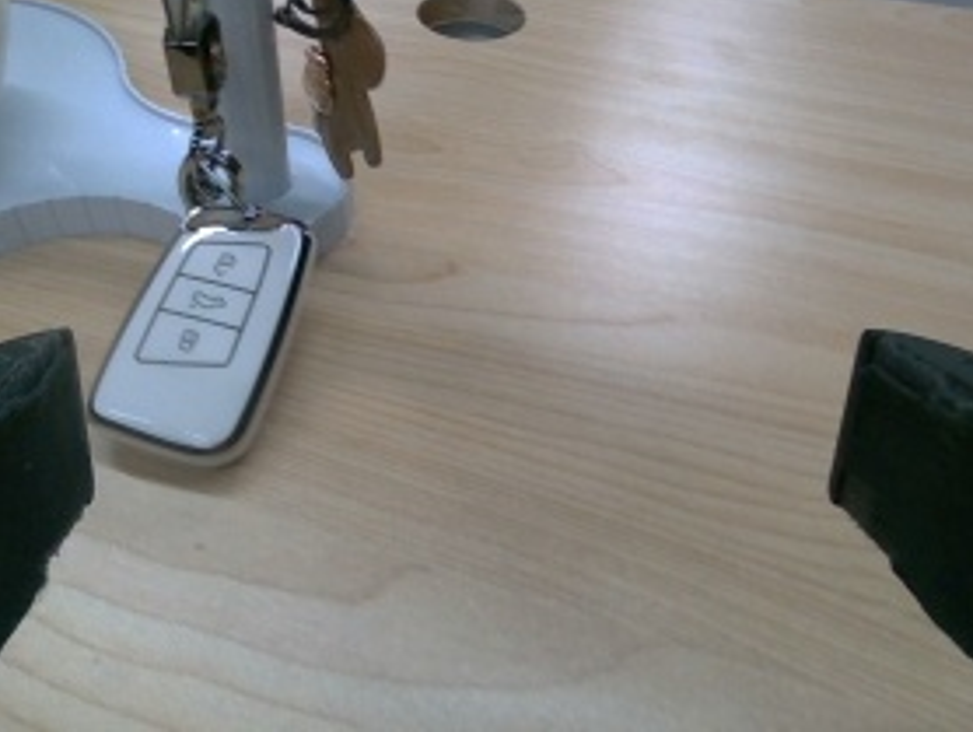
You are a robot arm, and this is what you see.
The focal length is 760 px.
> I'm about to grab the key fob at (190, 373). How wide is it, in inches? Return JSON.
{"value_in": 1.5}
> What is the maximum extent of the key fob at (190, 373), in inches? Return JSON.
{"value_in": 2.5}
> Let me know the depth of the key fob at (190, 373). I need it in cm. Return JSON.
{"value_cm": 18.1}
